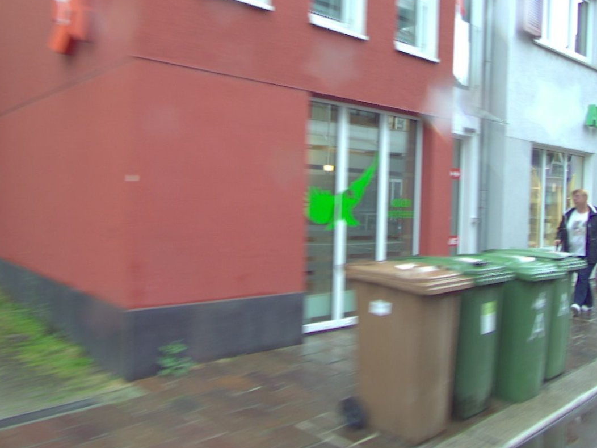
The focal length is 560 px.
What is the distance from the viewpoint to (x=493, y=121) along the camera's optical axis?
28.1 ft

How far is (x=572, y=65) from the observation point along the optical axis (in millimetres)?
9834

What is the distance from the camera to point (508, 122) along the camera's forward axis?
847 cm

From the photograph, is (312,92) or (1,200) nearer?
(312,92)

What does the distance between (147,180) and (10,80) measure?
12.9ft

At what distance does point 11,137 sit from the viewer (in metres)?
7.04

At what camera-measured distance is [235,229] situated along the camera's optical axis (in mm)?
5059

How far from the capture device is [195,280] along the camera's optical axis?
4.80 m

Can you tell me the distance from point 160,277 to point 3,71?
15.5ft

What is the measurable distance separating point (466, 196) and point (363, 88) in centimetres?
311

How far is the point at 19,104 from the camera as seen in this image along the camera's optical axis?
22.0 feet

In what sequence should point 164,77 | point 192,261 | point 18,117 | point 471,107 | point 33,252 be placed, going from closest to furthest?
point 164,77
point 192,261
point 33,252
point 18,117
point 471,107

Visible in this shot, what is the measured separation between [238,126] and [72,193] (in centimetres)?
178

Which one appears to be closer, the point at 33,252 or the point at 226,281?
the point at 226,281

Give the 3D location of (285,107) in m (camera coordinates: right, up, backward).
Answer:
(-0.13, 1.09, -5.45)

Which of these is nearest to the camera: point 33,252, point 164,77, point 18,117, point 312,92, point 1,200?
point 164,77

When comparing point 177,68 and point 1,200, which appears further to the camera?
point 1,200

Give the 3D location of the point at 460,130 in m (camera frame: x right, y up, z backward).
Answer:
(2.30, 1.29, -8.39)

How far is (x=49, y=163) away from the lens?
585cm

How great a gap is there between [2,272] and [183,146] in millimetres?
4241

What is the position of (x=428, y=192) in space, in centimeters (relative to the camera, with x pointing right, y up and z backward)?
(161, 38, -731)

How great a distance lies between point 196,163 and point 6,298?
3.95 metres

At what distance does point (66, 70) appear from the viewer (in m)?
5.45
